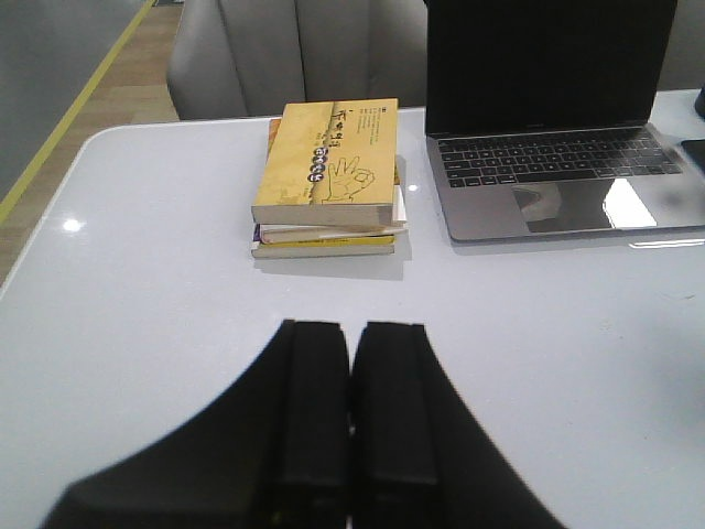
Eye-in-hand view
(1) How far away does point (355, 73) sit from the point where this was shot?
Solution: Roughly 41.5 inches from the viewpoint.
(2) How far away does point (438, 203) sit from the point where this was shot?
Solution: Roughly 25.2 inches from the viewpoint.
(3) How far away does point (13, 463) sit from the point where this was shot?
Solution: Roughly 16.8 inches from the viewpoint.
(4) How far away does point (166, 132) sit from the point where this was shot?
Solution: Roughly 30.9 inches from the viewpoint.
(5) How far away does point (570, 220) sit from the point where this was shot?
Solution: Roughly 23.3 inches from the viewpoint.
(6) How far away does point (381, 18) sit from the point where this was shot?
Solution: Roughly 38.5 inches from the viewpoint.
(7) Kindly provide the distance between point (438, 203) and point (570, 220).
Solution: Close to 5.7 inches.
(8) How far off is point (108, 384) from whoever took this picture?
Solution: 18.7 inches, roughly.
